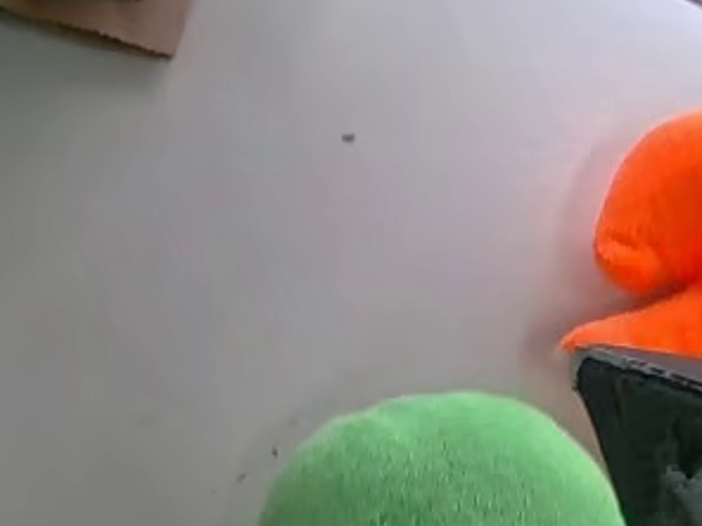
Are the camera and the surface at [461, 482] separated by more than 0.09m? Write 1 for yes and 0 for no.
1
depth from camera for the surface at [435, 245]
22.2cm
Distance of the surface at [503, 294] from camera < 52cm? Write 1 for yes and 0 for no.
1
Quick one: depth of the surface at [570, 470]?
14.1cm
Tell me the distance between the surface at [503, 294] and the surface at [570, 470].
8.3cm
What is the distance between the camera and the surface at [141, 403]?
18.5cm
